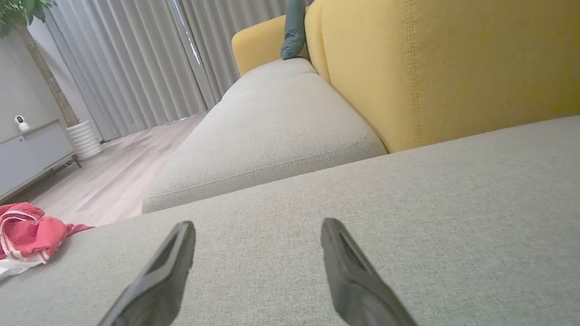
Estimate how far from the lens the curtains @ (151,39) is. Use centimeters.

363.8 centimeters

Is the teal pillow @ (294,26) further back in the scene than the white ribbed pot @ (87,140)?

no

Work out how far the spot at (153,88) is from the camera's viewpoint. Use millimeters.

3824 millimeters

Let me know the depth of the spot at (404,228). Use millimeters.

286 millimeters

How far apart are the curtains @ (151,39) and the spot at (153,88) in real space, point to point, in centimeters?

54.3 centimeters

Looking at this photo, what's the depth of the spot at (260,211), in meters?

0.379 meters

